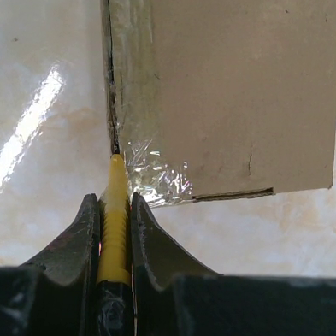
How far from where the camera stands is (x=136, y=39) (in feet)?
0.593

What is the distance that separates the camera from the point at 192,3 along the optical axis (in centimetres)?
17.9

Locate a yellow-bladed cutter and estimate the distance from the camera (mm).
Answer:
(113,222), 115 mm

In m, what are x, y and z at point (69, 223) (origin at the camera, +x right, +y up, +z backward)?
(-0.066, -0.038, -0.221)

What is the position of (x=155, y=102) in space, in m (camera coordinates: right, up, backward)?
(-0.007, 0.037, -0.188)

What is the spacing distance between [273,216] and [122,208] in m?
0.161

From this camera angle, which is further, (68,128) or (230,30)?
(68,128)

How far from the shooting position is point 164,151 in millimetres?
195

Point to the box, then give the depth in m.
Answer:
[248,61], 0.189 m

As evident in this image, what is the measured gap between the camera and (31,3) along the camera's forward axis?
7.18 inches

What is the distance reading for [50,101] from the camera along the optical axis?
0.652ft

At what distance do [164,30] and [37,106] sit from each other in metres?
0.089

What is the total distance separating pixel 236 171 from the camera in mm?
202

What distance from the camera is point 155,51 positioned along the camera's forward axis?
0.182 metres

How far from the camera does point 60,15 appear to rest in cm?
18.8

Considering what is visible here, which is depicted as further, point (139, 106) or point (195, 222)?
point (195, 222)

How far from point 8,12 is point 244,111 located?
0.484 feet

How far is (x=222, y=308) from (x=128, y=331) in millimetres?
60
